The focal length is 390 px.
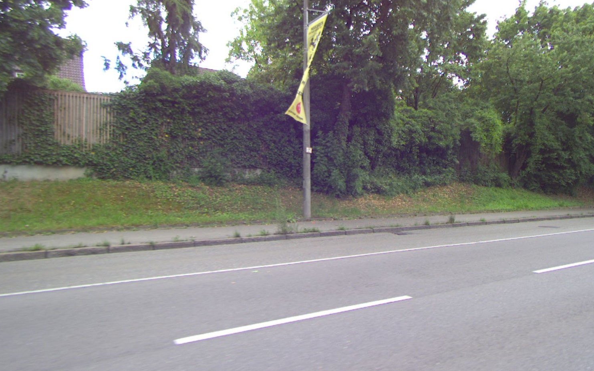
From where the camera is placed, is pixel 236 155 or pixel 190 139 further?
pixel 236 155

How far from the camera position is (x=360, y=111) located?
59.3ft

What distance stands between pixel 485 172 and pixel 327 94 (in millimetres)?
13545

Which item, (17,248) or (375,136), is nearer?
(17,248)

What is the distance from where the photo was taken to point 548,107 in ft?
85.0

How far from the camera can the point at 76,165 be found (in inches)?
541

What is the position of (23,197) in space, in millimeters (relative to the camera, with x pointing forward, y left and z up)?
(11643, 8010, -337)

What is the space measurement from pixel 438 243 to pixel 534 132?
18809 mm

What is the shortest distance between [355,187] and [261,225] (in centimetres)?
651

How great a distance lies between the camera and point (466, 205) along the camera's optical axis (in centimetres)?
1920

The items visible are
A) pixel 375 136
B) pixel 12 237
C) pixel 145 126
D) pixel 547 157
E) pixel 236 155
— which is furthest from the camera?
pixel 547 157

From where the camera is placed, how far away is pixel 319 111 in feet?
56.0

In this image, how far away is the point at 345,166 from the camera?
17.5 m

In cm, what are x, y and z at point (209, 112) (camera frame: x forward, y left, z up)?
(1580, 352, 281)

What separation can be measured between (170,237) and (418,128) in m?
15.0

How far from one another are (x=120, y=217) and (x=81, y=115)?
4.47 metres

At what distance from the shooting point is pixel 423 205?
59.8ft

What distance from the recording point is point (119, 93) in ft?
46.5

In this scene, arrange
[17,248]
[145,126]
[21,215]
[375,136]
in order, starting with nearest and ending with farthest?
[17,248] → [21,215] → [145,126] → [375,136]

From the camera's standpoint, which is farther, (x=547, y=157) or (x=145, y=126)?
(x=547, y=157)

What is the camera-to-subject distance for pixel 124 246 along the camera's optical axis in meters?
8.83

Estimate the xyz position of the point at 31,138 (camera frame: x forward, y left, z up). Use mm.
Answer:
(12971, 8679, 1472)

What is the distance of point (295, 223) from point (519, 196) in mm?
17393
